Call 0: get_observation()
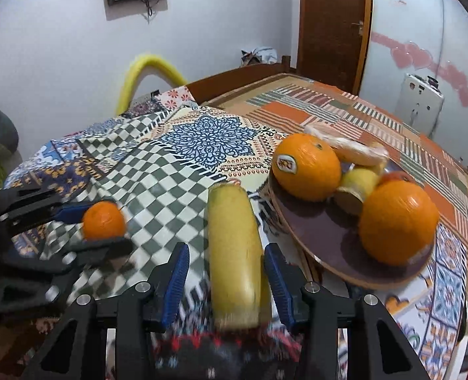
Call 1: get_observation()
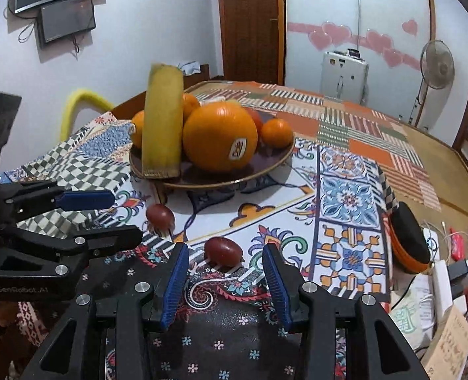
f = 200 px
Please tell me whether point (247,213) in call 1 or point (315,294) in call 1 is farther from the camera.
It's point (247,213) in call 1.
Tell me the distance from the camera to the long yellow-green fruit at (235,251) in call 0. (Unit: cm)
Roughly 11.7 cm from the viewpoint.
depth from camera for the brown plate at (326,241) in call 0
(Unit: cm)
Roughly 14.9 cm.
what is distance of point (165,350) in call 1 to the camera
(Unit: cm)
About 9.1 cm.
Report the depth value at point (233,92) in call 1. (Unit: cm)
I'd say 103.2 cm.
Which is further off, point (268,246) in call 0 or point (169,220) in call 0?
Point (169,220) in call 0, it's more distant.
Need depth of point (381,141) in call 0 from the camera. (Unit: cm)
Roughly 63.1 cm.
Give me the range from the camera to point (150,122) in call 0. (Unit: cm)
That's 32.5 cm.
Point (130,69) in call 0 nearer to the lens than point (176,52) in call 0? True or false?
True
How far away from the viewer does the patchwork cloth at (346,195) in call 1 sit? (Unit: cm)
Approximately 18.7 cm.
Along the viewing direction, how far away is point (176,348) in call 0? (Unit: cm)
It's roughly 10.1 cm from the lens.
